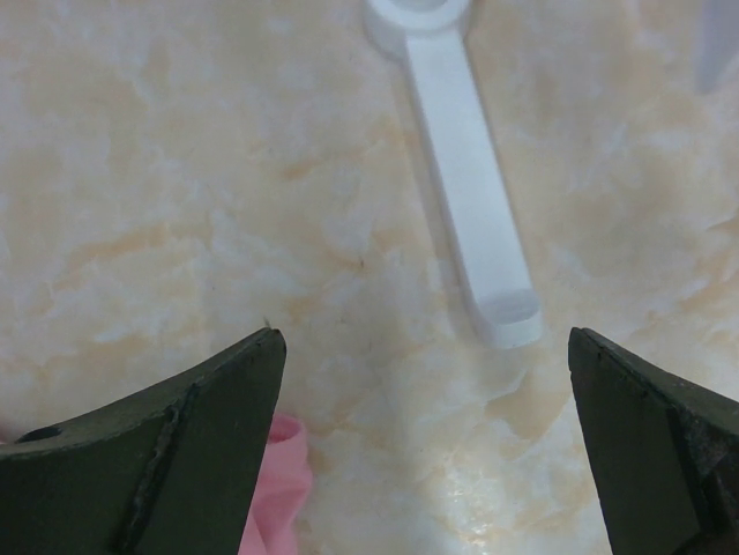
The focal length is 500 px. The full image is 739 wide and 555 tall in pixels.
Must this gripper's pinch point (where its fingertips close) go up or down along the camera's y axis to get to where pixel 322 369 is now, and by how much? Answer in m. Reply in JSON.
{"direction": "down", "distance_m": 0.026}

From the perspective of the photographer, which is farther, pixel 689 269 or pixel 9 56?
pixel 9 56

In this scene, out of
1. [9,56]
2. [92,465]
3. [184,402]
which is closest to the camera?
[92,465]

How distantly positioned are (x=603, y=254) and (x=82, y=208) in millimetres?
270

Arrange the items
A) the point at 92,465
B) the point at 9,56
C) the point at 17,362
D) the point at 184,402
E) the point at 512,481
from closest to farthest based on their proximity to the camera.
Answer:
the point at 92,465 < the point at 184,402 < the point at 512,481 < the point at 17,362 < the point at 9,56

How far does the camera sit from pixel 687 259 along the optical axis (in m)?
0.243

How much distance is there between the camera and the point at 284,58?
0.907ft

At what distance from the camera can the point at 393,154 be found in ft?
0.865

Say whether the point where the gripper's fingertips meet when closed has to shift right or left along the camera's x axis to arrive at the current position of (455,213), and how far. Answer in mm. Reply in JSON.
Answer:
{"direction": "right", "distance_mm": 25}

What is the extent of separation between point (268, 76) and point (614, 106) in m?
0.189

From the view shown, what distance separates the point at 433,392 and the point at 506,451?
0.149 ft

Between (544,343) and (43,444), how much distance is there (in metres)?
0.217

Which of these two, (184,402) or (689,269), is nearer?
(184,402)

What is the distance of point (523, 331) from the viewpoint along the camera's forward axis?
0.716ft

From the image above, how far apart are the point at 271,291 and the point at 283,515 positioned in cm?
10.3

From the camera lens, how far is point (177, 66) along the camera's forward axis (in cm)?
28.0

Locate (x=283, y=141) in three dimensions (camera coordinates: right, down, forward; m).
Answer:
(-0.044, -0.072, 0.269)

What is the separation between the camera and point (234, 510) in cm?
11.7

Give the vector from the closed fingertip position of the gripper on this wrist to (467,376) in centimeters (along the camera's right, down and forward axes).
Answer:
(3.2, 3.0, 9.5)

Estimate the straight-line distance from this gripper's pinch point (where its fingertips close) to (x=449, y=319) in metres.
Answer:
0.103

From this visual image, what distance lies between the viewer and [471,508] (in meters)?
0.234

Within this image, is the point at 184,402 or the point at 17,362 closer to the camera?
the point at 184,402

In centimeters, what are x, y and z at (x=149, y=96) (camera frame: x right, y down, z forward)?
(-11.6, -9.6, 27.9)

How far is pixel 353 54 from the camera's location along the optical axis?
0.899 feet

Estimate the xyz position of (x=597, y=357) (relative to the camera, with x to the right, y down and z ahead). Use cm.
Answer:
(5.7, 2.0, 11.9)

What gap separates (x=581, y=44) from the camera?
265 mm
